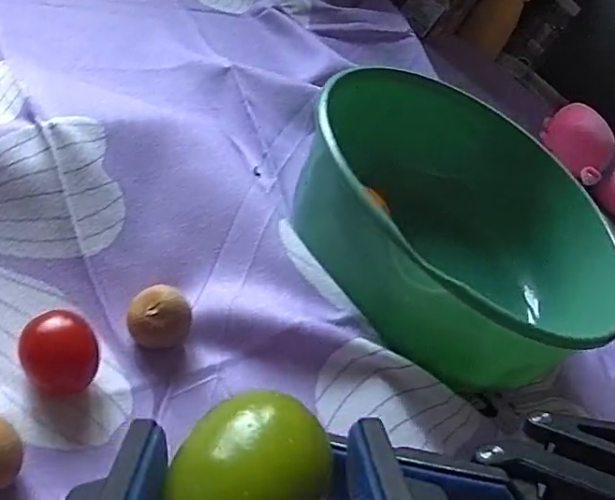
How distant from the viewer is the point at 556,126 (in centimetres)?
63.0

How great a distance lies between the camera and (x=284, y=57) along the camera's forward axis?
44.6cm

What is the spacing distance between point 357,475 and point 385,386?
0.128m

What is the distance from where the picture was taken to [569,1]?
730 millimetres

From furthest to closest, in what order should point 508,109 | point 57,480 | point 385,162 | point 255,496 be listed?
1. point 508,109
2. point 385,162
3. point 57,480
4. point 255,496

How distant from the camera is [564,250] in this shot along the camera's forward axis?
0.362 meters

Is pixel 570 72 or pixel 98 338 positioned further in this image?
pixel 570 72

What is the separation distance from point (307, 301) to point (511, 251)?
20.3 cm

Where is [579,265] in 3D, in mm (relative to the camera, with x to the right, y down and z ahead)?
(178, 7, 345)

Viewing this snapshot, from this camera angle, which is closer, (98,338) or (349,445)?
(349,445)

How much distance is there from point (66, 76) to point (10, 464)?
0.781 feet

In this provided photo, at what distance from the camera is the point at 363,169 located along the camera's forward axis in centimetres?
37.3

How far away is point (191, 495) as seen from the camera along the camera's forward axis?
0.326 ft

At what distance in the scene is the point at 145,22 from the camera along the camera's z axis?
15.99 inches

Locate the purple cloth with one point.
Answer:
(172, 56)

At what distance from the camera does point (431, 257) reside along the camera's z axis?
1.177 ft

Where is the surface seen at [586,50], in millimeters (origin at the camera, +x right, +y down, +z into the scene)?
(426, -308, 766)

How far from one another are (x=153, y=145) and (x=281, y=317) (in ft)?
0.365
